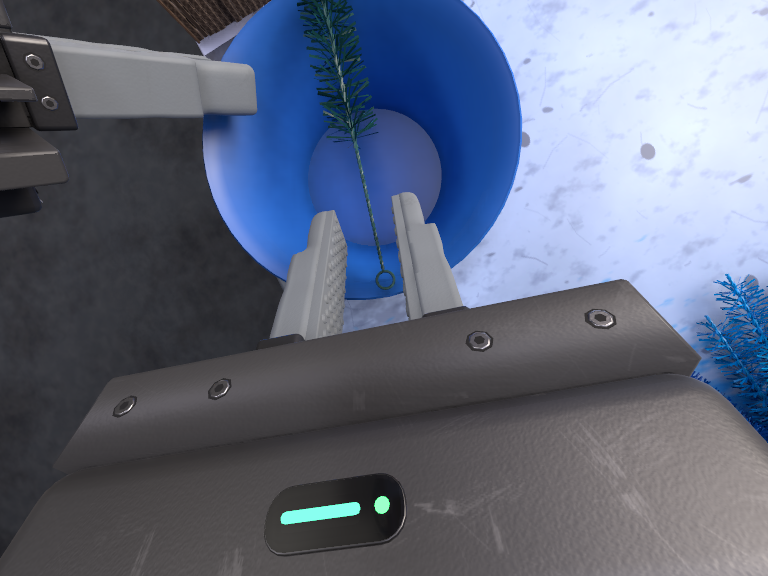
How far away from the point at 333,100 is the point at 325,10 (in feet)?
0.118

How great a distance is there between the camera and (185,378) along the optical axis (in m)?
0.070

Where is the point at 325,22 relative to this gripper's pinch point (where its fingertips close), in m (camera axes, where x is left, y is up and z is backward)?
(0.019, 0.088, 0.001)

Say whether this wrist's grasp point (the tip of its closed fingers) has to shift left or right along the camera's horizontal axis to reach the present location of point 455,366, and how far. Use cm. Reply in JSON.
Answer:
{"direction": "right", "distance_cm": 1.9}

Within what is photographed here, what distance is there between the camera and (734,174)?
0.216 meters

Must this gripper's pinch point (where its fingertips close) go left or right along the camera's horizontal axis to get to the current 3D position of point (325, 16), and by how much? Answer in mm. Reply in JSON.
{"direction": "left", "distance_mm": 20}

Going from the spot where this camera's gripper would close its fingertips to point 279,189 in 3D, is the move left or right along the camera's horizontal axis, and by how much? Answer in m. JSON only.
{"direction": "left", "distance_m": 0.059}

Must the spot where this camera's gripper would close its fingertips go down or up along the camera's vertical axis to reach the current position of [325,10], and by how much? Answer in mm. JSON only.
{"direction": "up", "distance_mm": 97}

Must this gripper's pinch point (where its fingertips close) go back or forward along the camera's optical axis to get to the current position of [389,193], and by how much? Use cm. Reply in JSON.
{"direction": "forward", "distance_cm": 8.5}

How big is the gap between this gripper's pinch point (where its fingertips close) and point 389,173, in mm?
99

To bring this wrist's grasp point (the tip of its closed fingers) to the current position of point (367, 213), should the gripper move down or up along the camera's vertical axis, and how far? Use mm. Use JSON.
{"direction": "up", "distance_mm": 23}

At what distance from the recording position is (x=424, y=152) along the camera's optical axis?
231 mm

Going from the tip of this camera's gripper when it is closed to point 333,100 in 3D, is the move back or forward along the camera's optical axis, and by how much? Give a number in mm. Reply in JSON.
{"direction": "forward", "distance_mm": 20}

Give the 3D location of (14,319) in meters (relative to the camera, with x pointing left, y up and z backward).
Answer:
(1.271, -0.108, -1.156)

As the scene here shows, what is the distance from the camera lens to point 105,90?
0.117 m

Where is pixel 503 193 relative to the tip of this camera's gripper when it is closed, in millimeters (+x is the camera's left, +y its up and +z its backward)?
(-64, 15, -10)

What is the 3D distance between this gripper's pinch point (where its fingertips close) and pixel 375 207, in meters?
0.091

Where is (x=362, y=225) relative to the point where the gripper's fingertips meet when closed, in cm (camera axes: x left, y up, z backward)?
(0.8, 1.5, -8.9)
